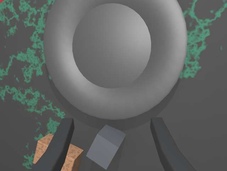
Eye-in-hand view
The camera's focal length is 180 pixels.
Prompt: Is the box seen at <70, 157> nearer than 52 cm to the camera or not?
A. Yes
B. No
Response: A. Yes

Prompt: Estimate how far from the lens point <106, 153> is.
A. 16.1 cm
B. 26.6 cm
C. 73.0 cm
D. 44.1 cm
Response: B. 26.6 cm

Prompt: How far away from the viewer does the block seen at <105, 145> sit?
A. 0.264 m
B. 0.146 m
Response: A. 0.264 m

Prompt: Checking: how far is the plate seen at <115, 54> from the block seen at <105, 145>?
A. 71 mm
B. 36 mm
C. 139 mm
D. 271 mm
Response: C. 139 mm

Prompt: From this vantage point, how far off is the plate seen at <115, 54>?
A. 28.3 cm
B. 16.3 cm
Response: A. 28.3 cm

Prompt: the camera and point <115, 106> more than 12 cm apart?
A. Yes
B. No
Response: A. Yes

